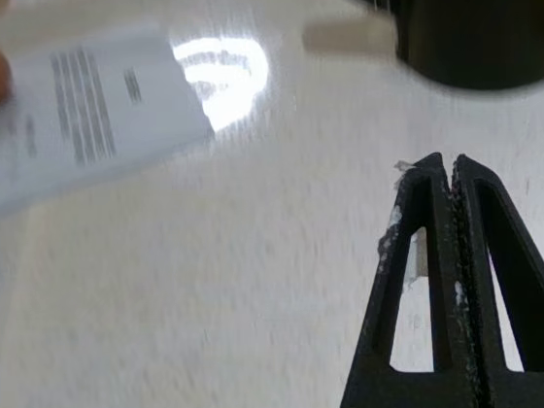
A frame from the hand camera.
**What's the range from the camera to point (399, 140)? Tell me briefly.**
423 mm from the camera.

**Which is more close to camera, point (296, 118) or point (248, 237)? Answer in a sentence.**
That would be point (248, 237).

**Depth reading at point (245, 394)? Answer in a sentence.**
I'd estimate 313 mm.

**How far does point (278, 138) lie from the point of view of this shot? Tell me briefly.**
Roughly 452 mm from the viewpoint.

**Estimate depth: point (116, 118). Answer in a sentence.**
The camera is 511 mm from point (116, 118).

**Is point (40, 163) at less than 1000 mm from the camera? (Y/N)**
Y

